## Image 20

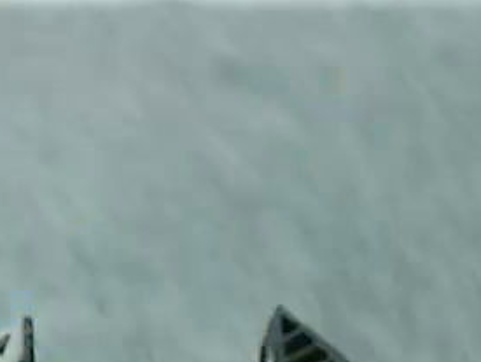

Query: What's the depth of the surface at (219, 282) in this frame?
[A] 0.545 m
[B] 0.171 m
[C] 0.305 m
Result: [C] 0.305 m
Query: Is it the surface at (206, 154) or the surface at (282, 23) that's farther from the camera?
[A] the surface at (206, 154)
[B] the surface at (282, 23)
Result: [B] the surface at (282, 23)
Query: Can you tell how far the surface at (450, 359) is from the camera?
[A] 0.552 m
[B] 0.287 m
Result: [B] 0.287 m
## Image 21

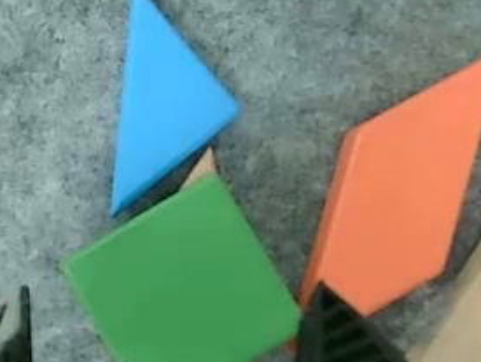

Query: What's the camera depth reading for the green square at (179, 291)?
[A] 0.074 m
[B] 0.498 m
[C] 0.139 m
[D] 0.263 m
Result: [C] 0.139 m
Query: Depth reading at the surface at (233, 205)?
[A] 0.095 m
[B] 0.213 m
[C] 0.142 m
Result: [C] 0.142 m
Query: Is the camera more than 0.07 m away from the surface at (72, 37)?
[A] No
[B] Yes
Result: [B] Yes
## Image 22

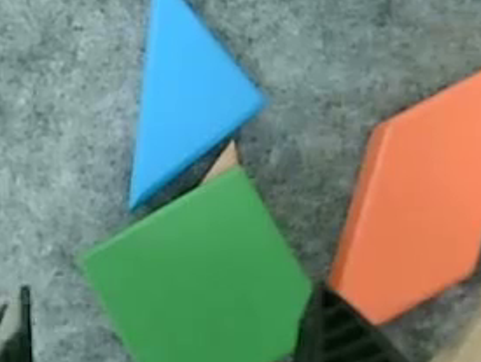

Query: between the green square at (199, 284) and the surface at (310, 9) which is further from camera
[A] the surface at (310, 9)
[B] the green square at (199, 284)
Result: [A] the surface at (310, 9)
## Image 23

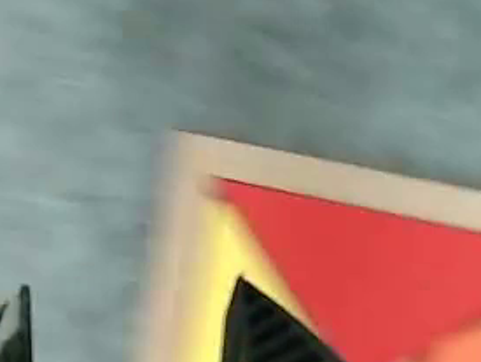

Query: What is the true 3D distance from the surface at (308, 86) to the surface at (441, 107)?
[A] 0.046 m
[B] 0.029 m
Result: [B] 0.029 m
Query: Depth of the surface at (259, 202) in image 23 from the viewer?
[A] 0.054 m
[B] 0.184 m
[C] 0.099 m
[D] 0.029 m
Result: [B] 0.184 m
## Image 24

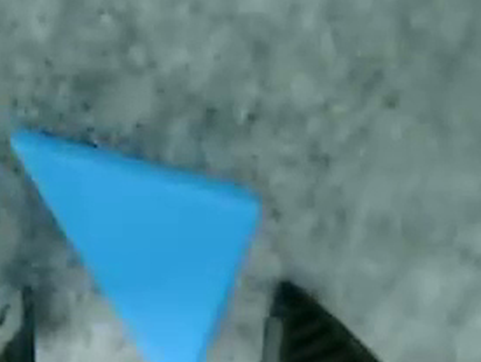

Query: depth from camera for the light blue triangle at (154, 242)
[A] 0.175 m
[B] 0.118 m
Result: [B] 0.118 m
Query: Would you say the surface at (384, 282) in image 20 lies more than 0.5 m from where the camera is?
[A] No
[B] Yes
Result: [A] No
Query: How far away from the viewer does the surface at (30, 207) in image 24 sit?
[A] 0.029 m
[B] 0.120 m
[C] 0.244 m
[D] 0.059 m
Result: [B] 0.120 m
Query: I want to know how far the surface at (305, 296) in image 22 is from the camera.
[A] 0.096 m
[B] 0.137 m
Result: [B] 0.137 m
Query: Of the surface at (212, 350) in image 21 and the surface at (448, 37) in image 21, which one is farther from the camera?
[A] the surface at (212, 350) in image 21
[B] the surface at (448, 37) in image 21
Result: [B] the surface at (448, 37) in image 21
